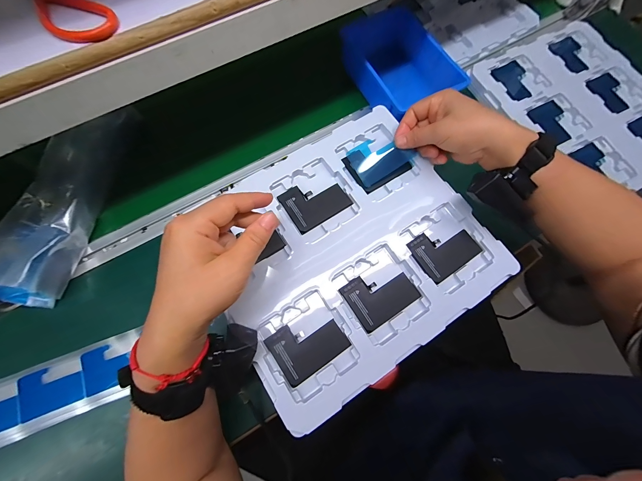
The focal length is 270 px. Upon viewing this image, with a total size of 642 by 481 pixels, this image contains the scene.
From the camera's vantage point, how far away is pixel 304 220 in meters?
0.337

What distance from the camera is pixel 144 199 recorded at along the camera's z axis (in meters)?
0.492

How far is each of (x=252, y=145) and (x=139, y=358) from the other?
553mm

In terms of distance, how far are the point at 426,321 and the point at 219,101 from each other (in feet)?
1.893

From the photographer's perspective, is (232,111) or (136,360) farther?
(232,111)

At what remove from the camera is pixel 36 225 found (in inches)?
14.32

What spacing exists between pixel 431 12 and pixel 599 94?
0.343 meters

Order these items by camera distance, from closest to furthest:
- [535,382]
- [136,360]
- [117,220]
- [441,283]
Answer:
[136,360] < [535,382] < [441,283] < [117,220]

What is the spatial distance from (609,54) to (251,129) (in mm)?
714

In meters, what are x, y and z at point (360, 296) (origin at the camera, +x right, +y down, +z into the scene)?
(0.045, 0.064, 0.314)

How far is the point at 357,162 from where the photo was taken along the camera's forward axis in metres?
0.367

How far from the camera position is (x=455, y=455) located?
0.223 metres

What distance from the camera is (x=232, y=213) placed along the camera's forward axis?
21.5 cm

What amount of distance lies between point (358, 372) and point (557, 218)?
0.949 ft

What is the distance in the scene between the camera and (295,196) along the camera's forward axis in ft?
1.132

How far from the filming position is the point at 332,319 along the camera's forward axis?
1.015 ft

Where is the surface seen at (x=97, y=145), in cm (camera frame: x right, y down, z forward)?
(-33.7, -14.4, 41.1)

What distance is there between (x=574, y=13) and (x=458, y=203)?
0.585m

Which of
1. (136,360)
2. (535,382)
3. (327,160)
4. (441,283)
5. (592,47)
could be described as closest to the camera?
(136,360)

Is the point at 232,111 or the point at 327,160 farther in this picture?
the point at 232,111

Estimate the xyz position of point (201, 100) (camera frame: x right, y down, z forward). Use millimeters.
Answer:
(-242, -284, 550)

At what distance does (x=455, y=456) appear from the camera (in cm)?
22.2

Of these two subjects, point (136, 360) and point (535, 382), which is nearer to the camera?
point (136, 360)
